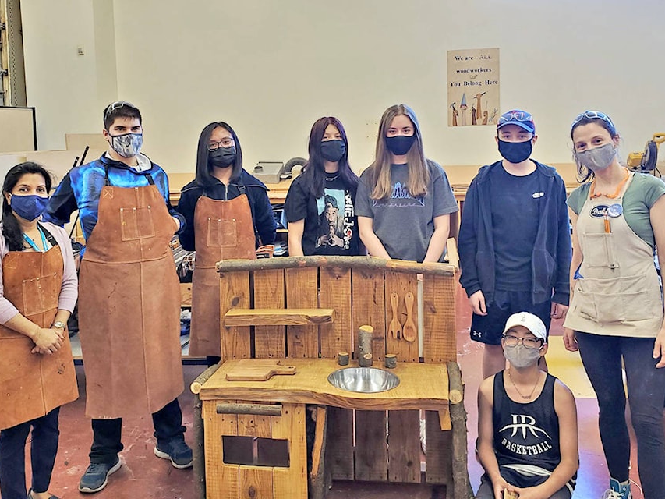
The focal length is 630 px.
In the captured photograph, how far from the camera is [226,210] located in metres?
2.64

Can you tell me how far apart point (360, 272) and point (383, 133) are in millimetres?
659

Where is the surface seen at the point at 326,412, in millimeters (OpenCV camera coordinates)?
(-20, 521, 1996)

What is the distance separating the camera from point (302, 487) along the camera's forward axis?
79.1 inches

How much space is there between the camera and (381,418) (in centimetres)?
235

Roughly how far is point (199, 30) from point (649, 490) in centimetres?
581

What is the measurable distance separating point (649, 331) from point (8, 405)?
6.89 ft

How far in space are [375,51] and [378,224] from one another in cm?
410

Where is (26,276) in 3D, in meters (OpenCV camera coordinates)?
(-1.04, 0.09, 2.10)

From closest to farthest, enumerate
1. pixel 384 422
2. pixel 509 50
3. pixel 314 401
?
pixel 314 401 → pixel 384 422 → pixel 509 50

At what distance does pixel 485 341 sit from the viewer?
2.50m

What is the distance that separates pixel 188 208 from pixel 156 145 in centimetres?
422

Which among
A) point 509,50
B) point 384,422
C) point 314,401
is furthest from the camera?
point 509,50

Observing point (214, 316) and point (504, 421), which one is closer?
point (504, 421)

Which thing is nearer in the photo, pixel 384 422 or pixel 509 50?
pixel 384 422

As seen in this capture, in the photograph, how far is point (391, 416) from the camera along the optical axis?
7.64 ft

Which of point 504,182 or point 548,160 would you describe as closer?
point 504,182

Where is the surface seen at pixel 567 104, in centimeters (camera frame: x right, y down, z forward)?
(227, -140, 606)

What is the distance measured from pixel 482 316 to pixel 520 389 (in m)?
0.40

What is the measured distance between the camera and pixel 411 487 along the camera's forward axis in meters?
2.46

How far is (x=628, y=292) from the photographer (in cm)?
203

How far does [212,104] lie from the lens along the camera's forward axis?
6.48 meters

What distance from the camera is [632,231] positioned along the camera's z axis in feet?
6.59
